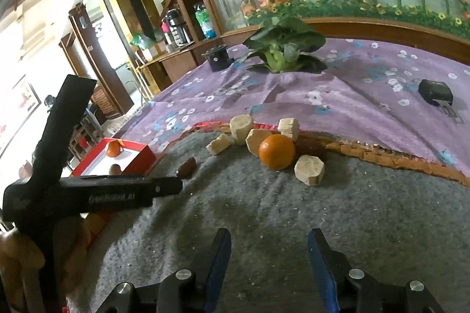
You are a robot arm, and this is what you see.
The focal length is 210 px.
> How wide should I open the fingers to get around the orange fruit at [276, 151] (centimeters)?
3.4 centimeters
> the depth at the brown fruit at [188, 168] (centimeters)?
22.9 centimeters
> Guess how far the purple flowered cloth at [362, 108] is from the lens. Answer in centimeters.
22.1 centimeters
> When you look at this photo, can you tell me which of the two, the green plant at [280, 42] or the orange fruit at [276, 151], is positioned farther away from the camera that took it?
the green plant
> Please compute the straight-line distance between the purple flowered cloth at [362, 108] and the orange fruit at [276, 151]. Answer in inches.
5.0 inches
